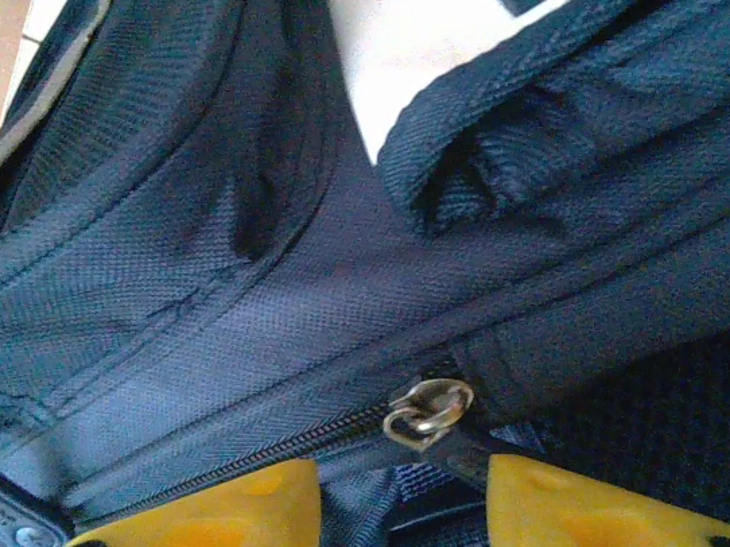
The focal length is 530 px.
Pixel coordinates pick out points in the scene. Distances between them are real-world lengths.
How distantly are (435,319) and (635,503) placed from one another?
0.137 ft

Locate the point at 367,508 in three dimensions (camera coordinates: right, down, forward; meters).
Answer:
(0.001, 0.053, 0.117)

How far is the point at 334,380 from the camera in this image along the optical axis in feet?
0.328

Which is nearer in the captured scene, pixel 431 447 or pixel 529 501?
pixel 529 501

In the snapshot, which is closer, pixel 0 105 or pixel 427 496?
pixel 427 496

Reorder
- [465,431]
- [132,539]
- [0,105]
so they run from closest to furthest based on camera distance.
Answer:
[132,539] < [465,431] < [0,105]

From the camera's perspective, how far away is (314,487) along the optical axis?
0.085m

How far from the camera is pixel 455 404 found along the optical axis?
0.093 metres

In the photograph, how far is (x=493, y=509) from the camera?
0.268ft

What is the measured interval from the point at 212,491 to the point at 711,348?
8.9 centimetres

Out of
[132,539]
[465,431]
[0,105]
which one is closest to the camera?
[132,539]

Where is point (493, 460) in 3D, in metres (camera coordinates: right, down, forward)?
(0.021, 0.030, 0.085)

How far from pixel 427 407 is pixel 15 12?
701 mm

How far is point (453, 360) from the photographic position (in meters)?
0.095

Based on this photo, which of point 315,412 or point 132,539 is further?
point 315,412

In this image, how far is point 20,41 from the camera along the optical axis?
1.986 ft

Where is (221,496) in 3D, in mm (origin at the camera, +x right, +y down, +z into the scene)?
(-20, 32, 75)

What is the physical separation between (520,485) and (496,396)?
2.3cm

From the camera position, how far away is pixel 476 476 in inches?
3.73

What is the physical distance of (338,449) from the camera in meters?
0.104

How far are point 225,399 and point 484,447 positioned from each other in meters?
0.052

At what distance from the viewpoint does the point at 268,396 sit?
4.12 inches
